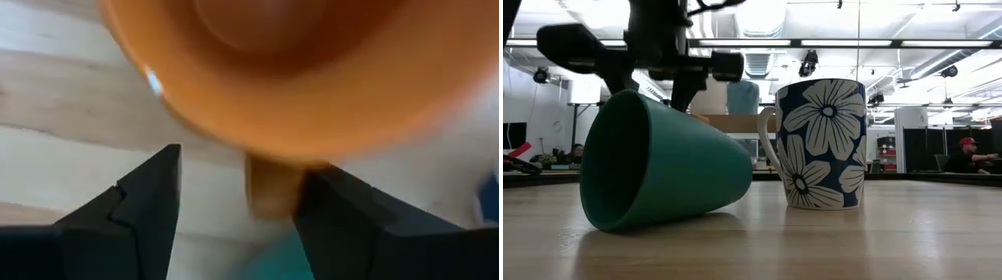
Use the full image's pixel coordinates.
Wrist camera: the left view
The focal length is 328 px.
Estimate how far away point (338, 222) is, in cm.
7.1
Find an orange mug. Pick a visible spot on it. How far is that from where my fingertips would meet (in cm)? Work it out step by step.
Where the fingertips would meet: pixel (233, 158), depth: about 11.0 cm
Orange mug: pixel (301, 27), depth: about 15.0 cm
Ahead = object depth - fingertip depth = 15.0 - 11.0 = 4.0 cm
Right of the fingertips: about 3.5 cm
Down from the fingertips: about -5.3 cm
Straight-line distance = sqrt(ahead^2 + right^2 + down^2) = sqrt(4.0^2 + 3.5^2 + (-5.3)^2) = 7.5 cm
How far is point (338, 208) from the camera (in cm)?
7.1
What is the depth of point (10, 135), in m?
0.17
